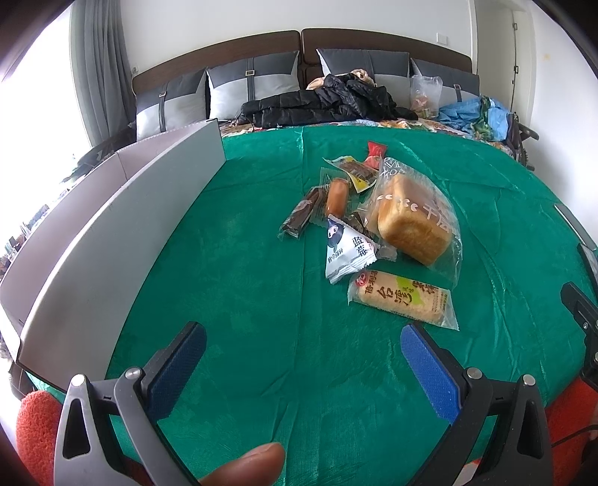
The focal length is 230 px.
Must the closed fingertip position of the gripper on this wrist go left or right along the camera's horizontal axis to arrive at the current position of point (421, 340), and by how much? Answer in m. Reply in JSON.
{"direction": "right", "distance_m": 0.054}

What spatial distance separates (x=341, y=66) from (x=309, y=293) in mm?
1390

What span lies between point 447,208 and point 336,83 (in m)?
1.015

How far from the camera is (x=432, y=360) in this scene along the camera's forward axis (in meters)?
0.075

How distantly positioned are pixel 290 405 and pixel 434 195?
22.7 centimetres

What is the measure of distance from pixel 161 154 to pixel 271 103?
90.8 cm

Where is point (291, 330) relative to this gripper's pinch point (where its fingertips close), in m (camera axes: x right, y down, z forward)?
(-0.008, 0.025, 0.050)

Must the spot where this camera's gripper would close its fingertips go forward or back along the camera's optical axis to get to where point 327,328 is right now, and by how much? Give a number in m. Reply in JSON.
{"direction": "forward", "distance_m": 0.049}

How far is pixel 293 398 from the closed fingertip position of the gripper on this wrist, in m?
0.066

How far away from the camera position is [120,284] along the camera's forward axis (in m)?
0.185

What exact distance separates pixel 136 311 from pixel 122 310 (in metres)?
0.018

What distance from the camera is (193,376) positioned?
0.154m

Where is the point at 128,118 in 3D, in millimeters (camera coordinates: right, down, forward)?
(-1352, -1086, 1167)

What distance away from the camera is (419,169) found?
367 mm

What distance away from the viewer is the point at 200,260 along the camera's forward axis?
0.803 feet

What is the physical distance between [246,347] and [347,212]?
19.0cm

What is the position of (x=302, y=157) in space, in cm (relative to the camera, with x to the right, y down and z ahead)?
(0.2, -19.6, 42.1)

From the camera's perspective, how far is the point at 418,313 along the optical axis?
0.167 m

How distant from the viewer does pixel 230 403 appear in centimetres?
14.0

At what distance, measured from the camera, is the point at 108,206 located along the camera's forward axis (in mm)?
162

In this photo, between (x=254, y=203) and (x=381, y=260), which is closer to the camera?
(x=381, y=260)

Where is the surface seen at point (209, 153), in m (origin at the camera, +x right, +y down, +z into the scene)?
(-0.171, -0.192, 0.370)

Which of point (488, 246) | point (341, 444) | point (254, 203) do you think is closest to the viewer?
point (341, 444)

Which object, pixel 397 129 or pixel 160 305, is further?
pixel 397 129

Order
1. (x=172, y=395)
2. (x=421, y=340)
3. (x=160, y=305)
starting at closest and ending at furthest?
(x=172, y=395) → (x=421, y=340) → (x=160, y=305)

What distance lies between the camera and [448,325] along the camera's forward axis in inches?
6.21

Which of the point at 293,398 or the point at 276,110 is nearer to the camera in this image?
the point at 293,398
